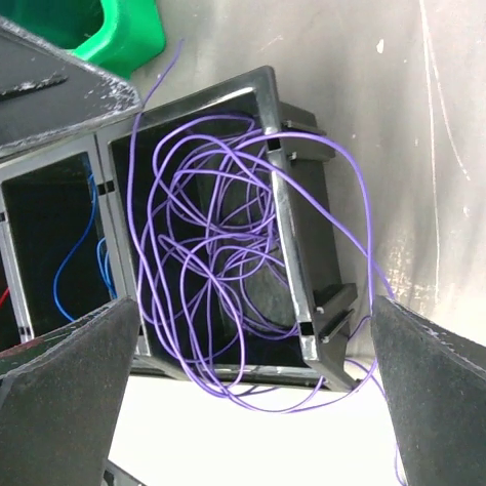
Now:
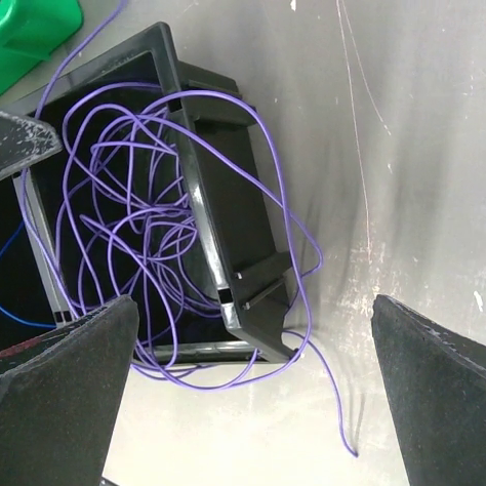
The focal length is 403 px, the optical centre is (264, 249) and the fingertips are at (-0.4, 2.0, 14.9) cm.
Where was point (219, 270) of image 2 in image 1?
[301, 302]
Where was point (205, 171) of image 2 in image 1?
[295, 208]
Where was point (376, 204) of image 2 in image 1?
[448, 245]
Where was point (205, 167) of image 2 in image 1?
[295, 204]
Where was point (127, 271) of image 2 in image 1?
[193, 288]
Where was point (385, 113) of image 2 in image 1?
[465, 158]
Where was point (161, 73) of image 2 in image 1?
[263, 113]
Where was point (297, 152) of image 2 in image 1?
[371, 188]
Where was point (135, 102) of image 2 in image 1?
[226, 133]
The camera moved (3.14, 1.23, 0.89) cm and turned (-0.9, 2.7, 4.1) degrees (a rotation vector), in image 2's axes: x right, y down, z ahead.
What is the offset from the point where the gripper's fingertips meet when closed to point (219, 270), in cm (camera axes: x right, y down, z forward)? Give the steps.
In image 1: (301, 302)
Lens distortion: small
Corrected for the turn = (301, 302) rotated by (0.9, -2.7, -4.1) degrees = (285, 293)
Parallax in x = 285 − 219 = 66 px
Pixels from centre = 285 − 264 = 21 px
Depth = (focal length × move right − pixels from centre × move ahead) / parallax = (403 × 3.14 − 21 × 0.89) / 66 = (1265.42 − 18.69) / 66 = 1246.73 / 66 = 18.9 cm
Right of the camera = (x − centre x) × depth / focal length = (219 − 264) × 18.9 / 403 = -2.1 cm
Down from the camera = (y − centre y) × depth / focal length = (270 − 249) × 18.9 / 403 = 1.0 cm
From the fingertips = (right, down, depth) − fingertips = (-2.1, 1.0, 18.9) − (-0.4, 2.0, 14.9) = (-1.7, -1.0, 4.0) cm
Would closing now pinch that exact spot? no
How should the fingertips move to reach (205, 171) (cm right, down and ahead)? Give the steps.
In image 1: (295, 208)
Lens distortion: small
Corrected for the turn = (295, 208) rotated by (0.9, -2.7, -4.1) degrees = (273, 200)
Parallax in x = 273 − 205 = 68 px
Pixels from centre = 273 − 264 = 9 px
Depth = (focal length × move right − pixels from centre × move ahead) / parallax = (403 × 3.14 − 9 × 0.89) / 68 = (1265.42 − 8.01) / 68 = 1257.41 / 68 = 18.5 cm
Right of the camera = (x − centre x) × depth / focal length = (205 − 264) × 18.5 / 403 = -2.7 cm
Down from the camera = (y − centre y) × depth / focal length = (171 − 249) × 18.5 / 403 = -3.6 cm
From the fingertips = (right, down, depth) − fingertips = (-2.7, -3.6, 18.5) − (-0.4, 2.0, 14.9) = (-2.3, -5.6, 3.6) cm
Would closing now pinch that exact spot? no
